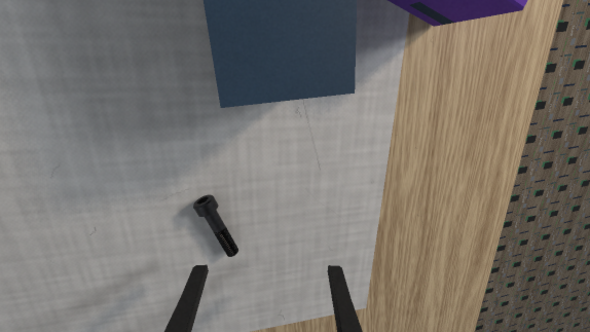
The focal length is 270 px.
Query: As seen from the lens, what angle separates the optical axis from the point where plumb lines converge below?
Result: roughly 25°
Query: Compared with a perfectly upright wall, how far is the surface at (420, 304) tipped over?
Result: roughly 90°
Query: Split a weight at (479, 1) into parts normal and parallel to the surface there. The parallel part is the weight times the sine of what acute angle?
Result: roughly 90°
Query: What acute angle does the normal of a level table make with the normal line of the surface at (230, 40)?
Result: roughly 0°
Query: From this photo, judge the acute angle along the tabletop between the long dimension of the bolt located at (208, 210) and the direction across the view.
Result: roughly 70°
